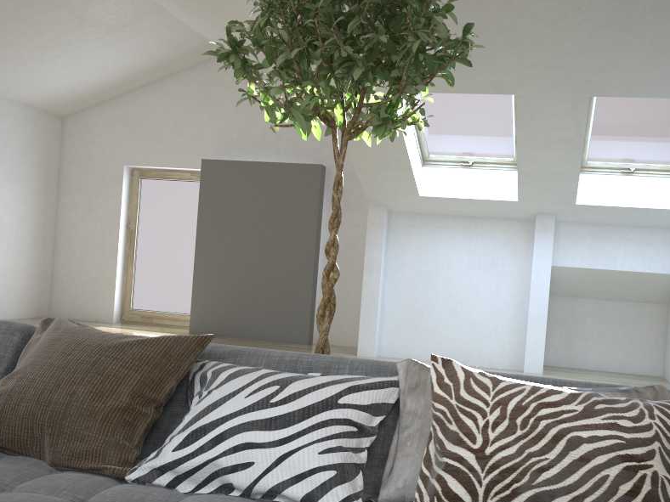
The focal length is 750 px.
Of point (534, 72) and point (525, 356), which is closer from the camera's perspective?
point (534, 72)

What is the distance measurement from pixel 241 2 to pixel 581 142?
3.11 metres

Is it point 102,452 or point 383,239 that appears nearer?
point 102,452

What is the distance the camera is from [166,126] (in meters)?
10.4

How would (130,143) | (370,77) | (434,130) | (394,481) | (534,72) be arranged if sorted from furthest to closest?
(130,143)
(434,130)
(534,72)
(370,77)
(394,481)

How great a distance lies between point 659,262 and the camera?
25.5ft

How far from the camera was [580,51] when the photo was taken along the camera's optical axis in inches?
220

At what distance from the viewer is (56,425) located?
5.80 ft

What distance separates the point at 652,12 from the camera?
5086 millimetres

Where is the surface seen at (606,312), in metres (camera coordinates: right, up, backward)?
(3.20, -0.72, -8.68)

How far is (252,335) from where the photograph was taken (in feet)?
31.4

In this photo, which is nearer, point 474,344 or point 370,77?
point 370,77

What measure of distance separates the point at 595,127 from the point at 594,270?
5.57 ft

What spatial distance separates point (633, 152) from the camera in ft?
24.0

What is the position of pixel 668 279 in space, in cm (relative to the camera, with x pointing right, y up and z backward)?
(357, -30, -786)

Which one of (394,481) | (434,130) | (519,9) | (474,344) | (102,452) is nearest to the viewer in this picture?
(394,481)

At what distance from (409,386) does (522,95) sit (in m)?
4.92

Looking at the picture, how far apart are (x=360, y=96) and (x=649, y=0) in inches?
141

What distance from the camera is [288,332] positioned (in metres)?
9.43

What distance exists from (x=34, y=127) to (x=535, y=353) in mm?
7043

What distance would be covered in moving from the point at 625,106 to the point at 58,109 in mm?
7384

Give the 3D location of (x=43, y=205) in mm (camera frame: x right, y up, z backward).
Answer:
(-3916, 608, -10520)

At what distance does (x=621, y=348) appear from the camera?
8607 millimetres
